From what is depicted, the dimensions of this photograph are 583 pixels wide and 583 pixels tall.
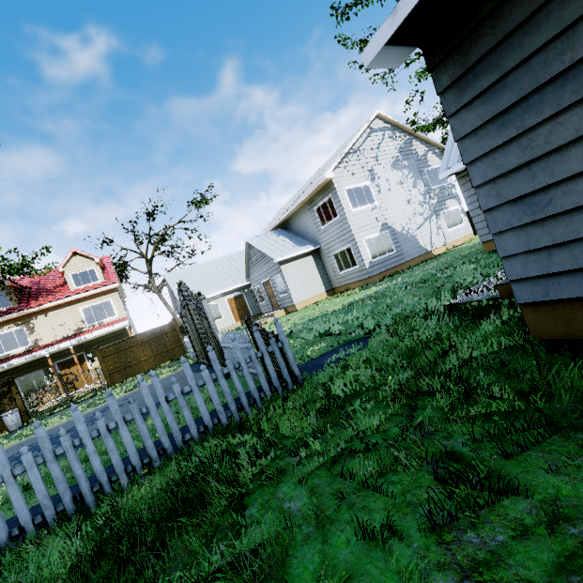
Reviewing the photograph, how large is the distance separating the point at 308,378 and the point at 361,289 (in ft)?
38.5

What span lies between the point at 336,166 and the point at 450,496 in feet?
56.0

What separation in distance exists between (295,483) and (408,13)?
158 inches

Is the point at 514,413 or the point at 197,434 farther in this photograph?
the point at 197,434

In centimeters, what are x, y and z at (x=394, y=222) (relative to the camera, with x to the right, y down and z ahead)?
(615, -407, 1788)

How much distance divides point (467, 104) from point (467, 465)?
3068 millimetres

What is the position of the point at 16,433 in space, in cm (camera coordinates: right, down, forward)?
(-1236, 638, 1347)

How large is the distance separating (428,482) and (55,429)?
14.0 m

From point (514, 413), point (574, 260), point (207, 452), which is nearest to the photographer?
point (514, 413)

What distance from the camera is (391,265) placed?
1724cm

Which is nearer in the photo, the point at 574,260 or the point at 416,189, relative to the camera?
the point at 574,260

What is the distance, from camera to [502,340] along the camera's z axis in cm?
340

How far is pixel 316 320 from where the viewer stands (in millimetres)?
10428

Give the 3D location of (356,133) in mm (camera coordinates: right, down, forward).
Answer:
(3848, -9344, 17883)

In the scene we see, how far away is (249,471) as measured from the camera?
8.97 ft

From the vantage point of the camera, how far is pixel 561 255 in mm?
2611

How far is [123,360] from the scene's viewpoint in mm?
17612

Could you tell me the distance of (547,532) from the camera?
1.34 m

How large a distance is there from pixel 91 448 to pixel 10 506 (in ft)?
9.19

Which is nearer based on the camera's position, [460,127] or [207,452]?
[460,127]

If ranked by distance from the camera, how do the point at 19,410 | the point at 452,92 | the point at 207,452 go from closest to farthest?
the point at 452,92 → the point at 207,452 → the point at 19,410

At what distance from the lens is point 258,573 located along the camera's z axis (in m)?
1.68

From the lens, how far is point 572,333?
2.75 m
